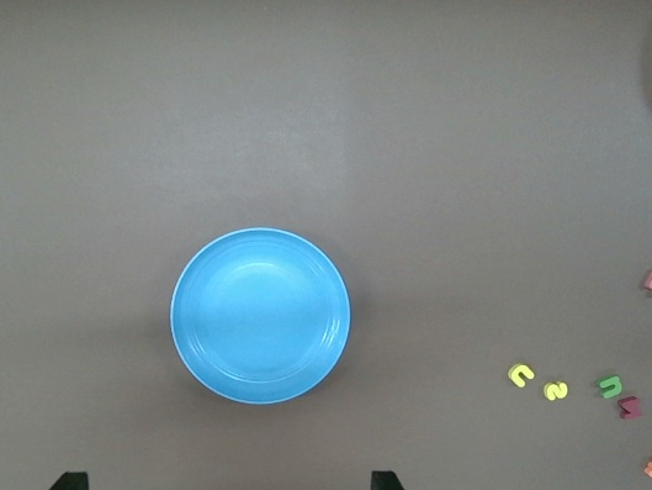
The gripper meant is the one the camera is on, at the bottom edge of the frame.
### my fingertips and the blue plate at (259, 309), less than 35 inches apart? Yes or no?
Yes.

